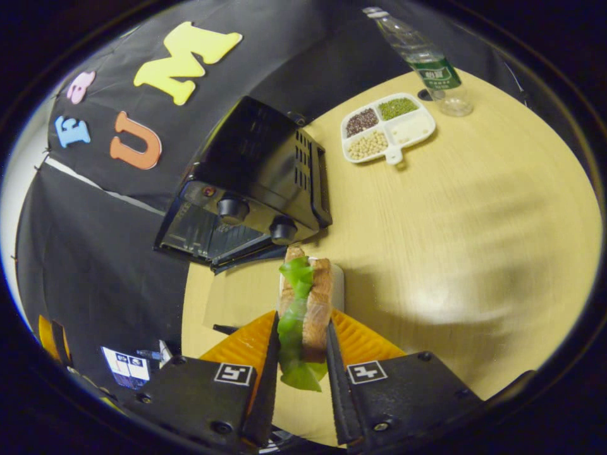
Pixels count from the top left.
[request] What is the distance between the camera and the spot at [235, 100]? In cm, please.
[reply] The spot at [235, 100] sits about 51.0 cm away.
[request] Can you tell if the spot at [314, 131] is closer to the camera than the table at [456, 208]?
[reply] No
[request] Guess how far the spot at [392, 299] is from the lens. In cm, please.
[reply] 18.2 cm, roughly.
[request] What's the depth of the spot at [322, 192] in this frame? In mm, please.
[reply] 323 mm, roughly.
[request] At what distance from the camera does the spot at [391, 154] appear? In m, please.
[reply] Its depth is about 0.233 m.
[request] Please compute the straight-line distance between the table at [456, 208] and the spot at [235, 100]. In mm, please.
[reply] The distance is about 672 mm.
